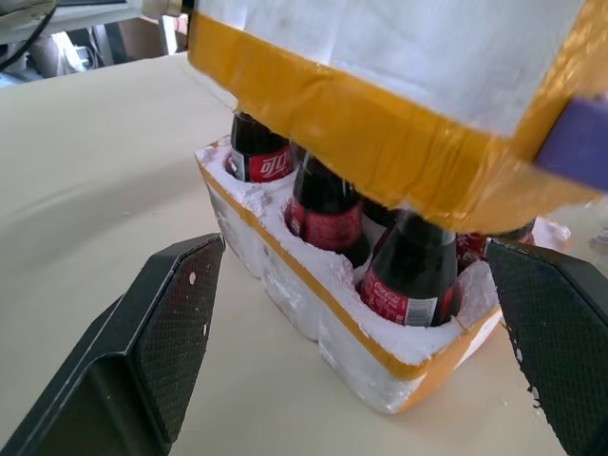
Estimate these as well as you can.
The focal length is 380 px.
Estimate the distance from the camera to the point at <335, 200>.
242 mm.
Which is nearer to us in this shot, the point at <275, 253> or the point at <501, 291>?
The point at <501, 291>.
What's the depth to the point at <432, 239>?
181 mm.
